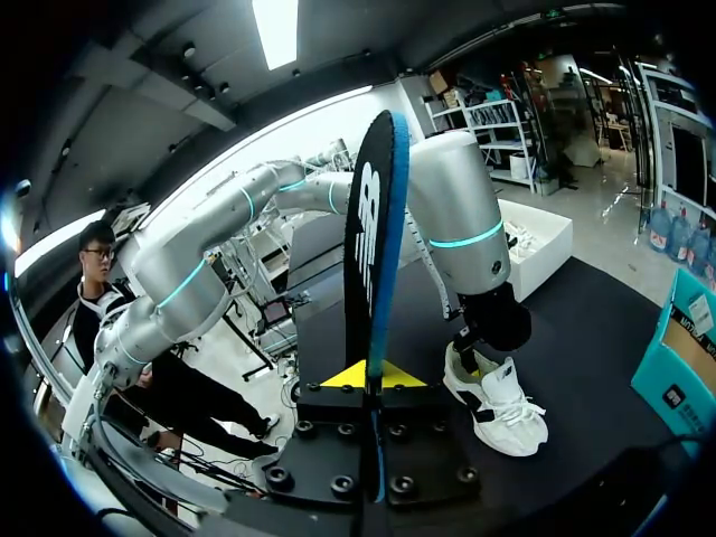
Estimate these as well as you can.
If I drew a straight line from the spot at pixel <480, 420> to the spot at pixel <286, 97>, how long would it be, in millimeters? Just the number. 5063
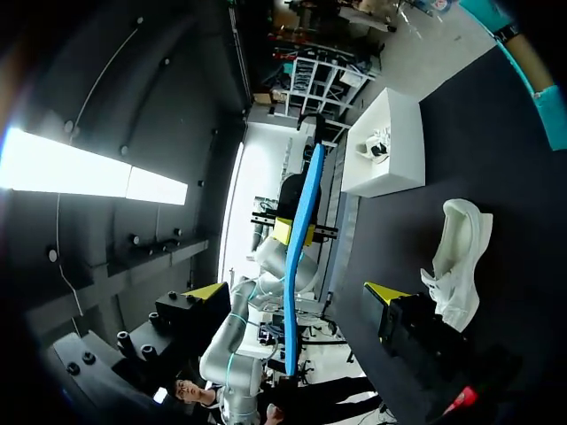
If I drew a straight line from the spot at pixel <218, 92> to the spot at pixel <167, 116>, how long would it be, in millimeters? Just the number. 1684
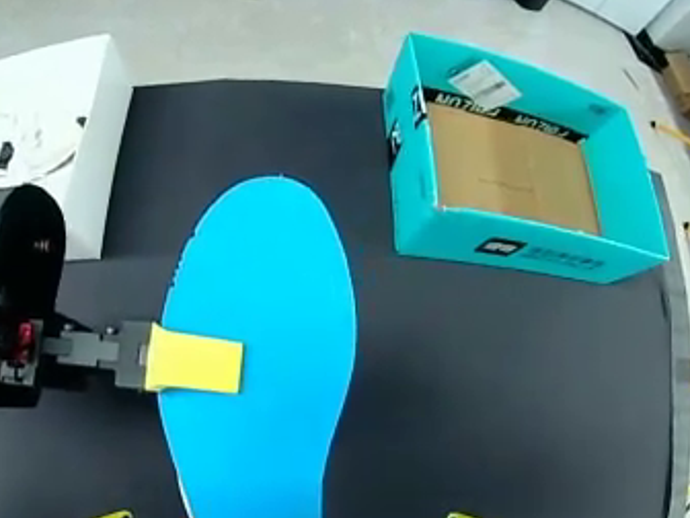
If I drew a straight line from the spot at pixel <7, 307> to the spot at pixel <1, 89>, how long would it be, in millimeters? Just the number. 612
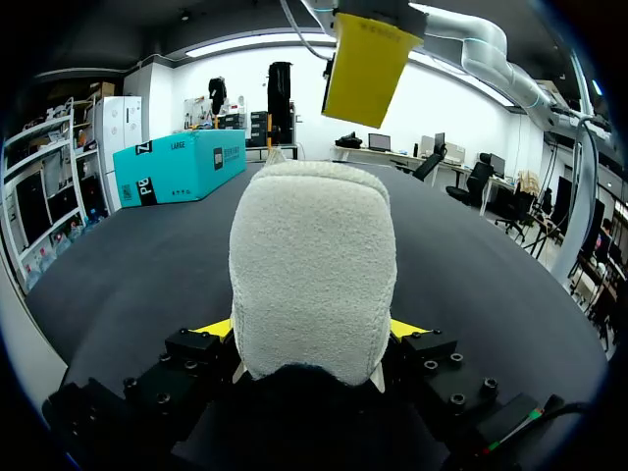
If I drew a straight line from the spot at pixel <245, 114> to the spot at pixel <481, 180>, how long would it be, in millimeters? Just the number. 3488
